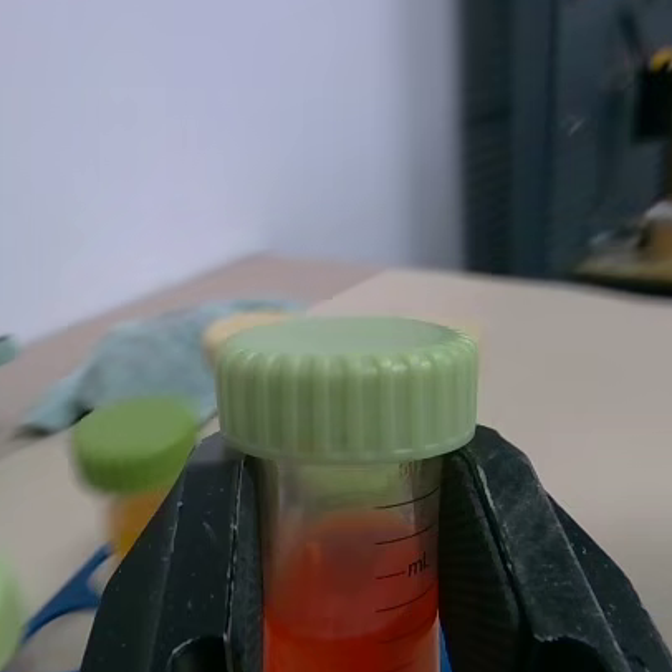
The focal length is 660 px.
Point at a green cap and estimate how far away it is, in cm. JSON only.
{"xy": [336, 391], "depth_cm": 6.9}
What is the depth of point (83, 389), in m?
0.442
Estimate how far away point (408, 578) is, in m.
0.083
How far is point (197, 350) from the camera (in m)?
0.464
